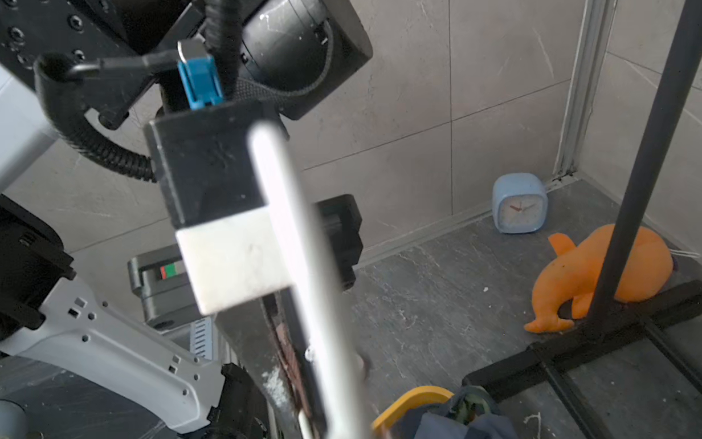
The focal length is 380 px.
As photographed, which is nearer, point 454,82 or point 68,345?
point 68,345

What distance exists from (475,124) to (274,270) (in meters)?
0.705

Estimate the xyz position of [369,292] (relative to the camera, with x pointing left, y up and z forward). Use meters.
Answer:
(-0.035, -0.123, 0.681)

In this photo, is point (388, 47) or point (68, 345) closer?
point (68, 345)

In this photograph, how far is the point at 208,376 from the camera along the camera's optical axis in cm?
42.4

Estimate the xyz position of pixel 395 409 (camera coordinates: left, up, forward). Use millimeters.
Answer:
(-56, -217, 460)

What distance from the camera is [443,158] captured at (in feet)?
2.455

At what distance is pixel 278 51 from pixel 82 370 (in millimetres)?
324

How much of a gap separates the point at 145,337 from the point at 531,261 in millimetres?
584

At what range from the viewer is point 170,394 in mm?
391

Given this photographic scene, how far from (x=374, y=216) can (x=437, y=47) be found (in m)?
0.317

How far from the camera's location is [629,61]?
0.635 m

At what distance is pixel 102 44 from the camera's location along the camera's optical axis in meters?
0.174

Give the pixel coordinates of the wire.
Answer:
(317, 297)

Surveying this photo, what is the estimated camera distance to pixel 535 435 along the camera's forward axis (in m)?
0.464

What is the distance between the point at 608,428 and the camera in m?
0.451

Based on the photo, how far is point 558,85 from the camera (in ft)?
2.381

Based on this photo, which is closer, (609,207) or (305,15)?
(305,15)
